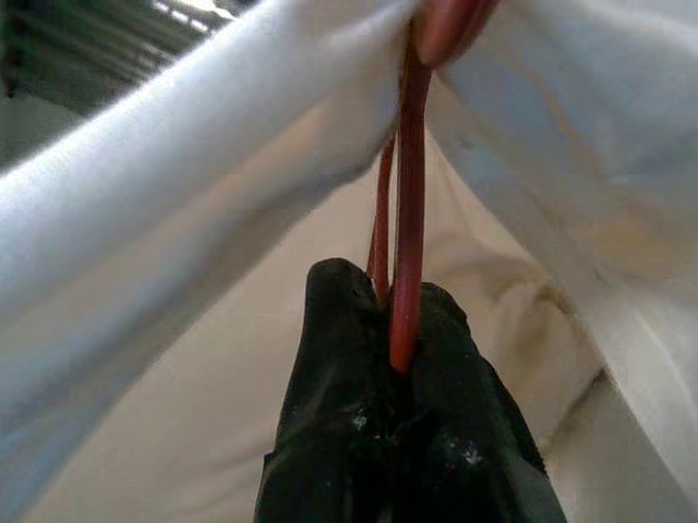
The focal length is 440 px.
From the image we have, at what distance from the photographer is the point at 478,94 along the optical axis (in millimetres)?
82

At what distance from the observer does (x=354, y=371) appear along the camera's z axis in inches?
2.43

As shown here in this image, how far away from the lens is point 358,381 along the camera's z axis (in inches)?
2.38

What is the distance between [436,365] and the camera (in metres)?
0.06

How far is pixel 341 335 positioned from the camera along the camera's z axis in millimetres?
68
